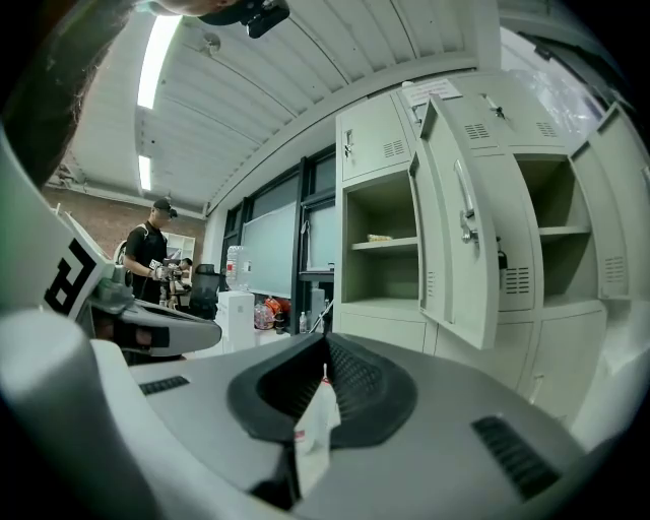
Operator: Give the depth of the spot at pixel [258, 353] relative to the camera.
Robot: It's 67 millimetres away.
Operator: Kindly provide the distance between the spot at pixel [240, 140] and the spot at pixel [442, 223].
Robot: 2622 millimetres
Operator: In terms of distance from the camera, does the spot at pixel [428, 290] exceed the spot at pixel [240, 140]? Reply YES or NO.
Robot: NO.
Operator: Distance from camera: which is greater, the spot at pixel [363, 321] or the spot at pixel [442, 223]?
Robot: That would be the spot at pixel [363, 321].
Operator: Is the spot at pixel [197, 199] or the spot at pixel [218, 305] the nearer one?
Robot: That's the spot at pixel [218, 305].
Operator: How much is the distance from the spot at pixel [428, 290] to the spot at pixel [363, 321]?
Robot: Estimated: 207 millimetres.
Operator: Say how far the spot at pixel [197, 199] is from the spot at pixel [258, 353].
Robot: That's roughly 4829 millimetres.
